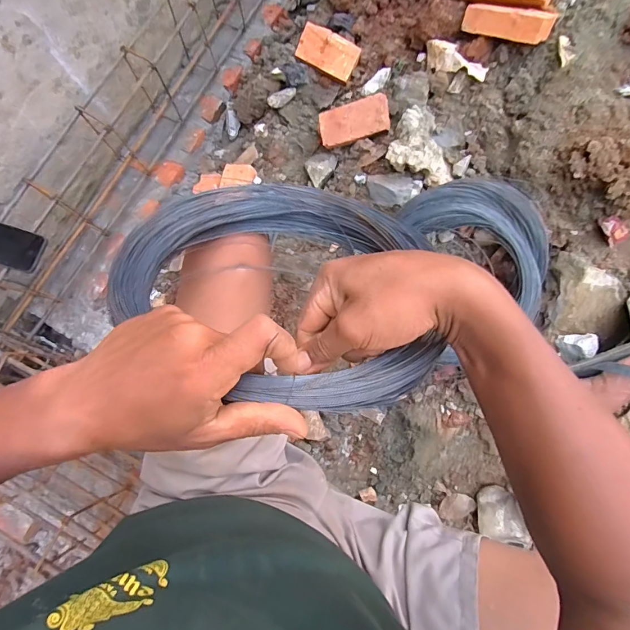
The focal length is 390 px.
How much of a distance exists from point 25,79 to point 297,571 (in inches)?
36.28

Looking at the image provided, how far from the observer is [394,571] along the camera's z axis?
1.487 feet

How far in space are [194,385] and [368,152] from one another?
2.663 feet

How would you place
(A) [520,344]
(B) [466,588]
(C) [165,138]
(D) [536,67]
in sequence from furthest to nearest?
(C) [165,138], (D) [536,67], (B) [466,588], (A) [520,344]

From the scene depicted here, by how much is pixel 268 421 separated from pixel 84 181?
0.938 m

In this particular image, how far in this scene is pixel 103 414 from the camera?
0.214m

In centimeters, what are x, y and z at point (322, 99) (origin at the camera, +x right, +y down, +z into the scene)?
(1.8, -52.4, 97.6)

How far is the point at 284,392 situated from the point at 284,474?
310mm

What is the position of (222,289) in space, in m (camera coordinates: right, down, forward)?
(-0.107, -0.028, 0.447)

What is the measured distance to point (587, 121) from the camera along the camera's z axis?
719 mm

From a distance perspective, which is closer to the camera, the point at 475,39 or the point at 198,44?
the point at 475,39

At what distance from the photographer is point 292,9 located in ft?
3.634

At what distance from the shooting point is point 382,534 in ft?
1.642

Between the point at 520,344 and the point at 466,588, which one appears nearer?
the point at 520,344

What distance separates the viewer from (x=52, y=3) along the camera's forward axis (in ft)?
2.346

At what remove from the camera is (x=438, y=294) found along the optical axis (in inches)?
9.55

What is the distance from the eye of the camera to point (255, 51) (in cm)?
107.3

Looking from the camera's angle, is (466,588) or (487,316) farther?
(466,588)

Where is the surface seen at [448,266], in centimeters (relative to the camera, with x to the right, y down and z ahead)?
(8.3, -3.0, 24.5)

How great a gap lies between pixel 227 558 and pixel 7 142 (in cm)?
85.2

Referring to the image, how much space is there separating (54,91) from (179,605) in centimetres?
93.8

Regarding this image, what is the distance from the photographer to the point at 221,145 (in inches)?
42.10

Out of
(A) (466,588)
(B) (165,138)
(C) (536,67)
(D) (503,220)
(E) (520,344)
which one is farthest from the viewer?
(B) (165,138)
